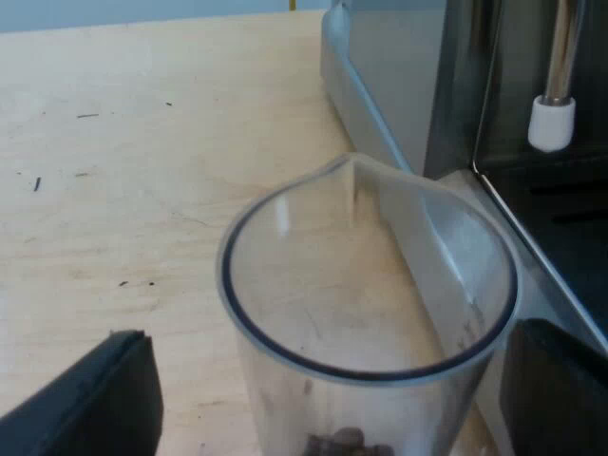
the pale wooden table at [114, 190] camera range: 12 in
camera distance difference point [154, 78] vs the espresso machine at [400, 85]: 6 in
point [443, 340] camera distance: 9 in
